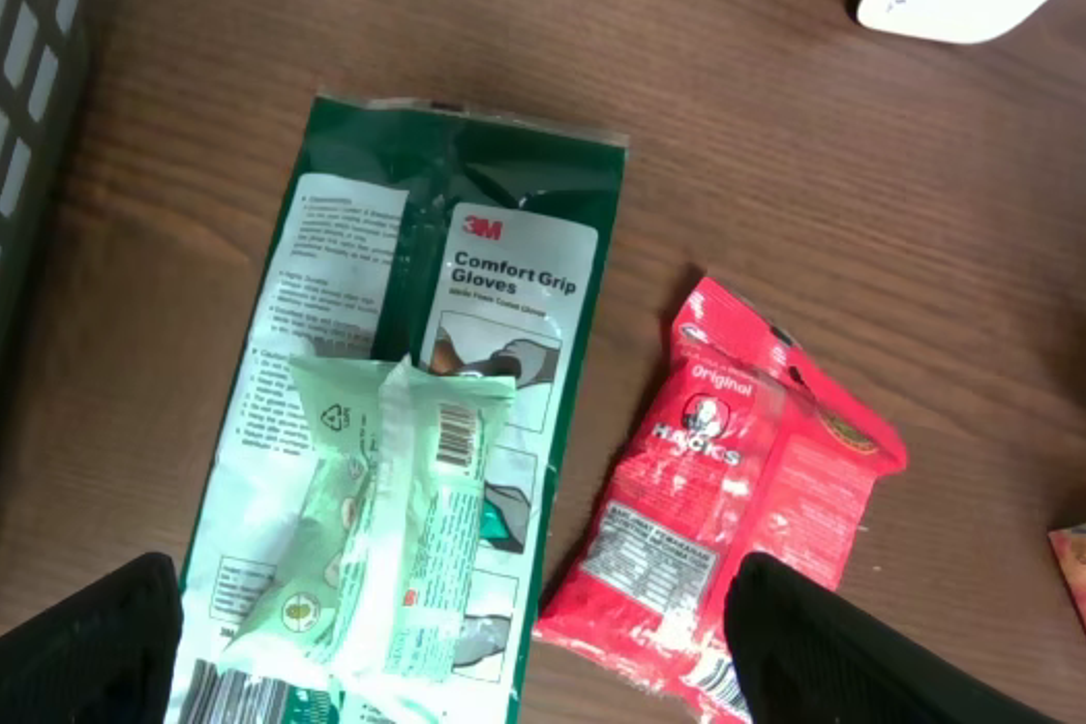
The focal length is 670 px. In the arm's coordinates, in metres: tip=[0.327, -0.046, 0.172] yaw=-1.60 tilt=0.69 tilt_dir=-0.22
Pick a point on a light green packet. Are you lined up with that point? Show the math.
Light green packet: at (352, 623)
Going straight down, the gripper lands at: (382, 540)
Offset right in the image ~ -0.009 m
Offset up in the image ~ -0.026 m
Image right, in the arm's axes = (cos(yaw), sin(yaw)) = (cos(-1.60), sin(-1.60)) = (-0.029, -1.000)
Image up, in the arm's axes = (-sin(yaw), cos(yaw)) = (1.000, -0.029)
Move = offset right * image right + offset up * image up = -0.009 * (-0.029, -1.000) + (-0.026) * (1.000, -0.029) = (-0.026, 0.010) m
New position = tip + move = (0.327, -0.046) + (-0.026, 0.010) = (0.301, -0.036) m
Length of the move = sqrt((-0.026)**2 + 0.010**2) = 0.028 m
Lined up (within 0.02 m)? 0.028 >= 0.02, so no
